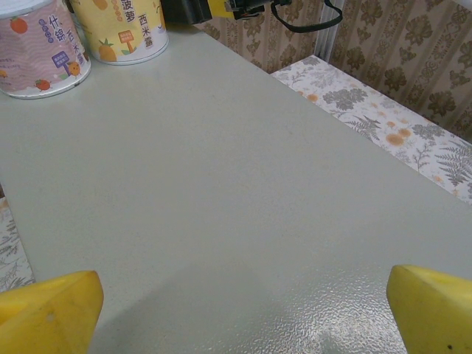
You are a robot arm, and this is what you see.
the small round pink-labelled can at column 45, row 62 sideways distance from gripper: 15 cm to the left
range to the yellow can at column 125, row 32 from gripper tips: 23 cm
the small round pink-labelled can at column 45, row 62 distance along gripper axis: 16 cm
